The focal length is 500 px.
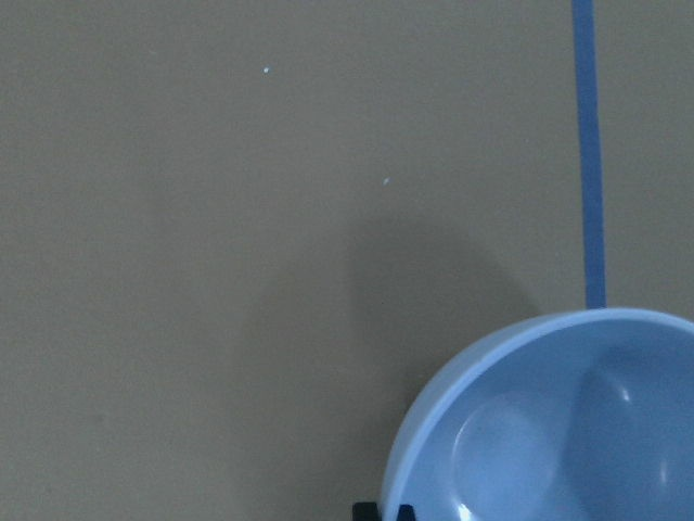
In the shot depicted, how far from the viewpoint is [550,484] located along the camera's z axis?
0.671ft

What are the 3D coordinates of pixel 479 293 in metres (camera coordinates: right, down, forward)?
(0.056, 0.013, 0.214)

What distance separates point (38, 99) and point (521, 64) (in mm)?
185

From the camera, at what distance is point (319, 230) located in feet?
0.64

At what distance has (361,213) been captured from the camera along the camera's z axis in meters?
0.20

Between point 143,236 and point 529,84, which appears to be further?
point 529,84

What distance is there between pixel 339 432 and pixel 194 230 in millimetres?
99

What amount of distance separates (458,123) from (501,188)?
33 millimetres

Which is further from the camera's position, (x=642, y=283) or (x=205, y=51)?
(x=642, y=283)

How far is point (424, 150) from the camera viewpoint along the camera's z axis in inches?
8.00

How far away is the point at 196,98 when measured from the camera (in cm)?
18.4

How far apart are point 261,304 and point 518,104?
5.28 inches

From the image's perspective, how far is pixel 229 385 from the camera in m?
0.19

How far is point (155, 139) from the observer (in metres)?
0.18

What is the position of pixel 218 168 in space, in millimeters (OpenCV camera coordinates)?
(-48, -35, 187)

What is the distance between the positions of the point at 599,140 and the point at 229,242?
0.17 meters

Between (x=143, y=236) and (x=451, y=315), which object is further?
(x=451, y=315)

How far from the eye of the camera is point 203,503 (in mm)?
192

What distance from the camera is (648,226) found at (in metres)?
0.23

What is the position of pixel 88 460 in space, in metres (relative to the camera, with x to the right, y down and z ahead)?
(-0.095, 0.073, 0.184)

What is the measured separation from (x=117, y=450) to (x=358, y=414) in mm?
92
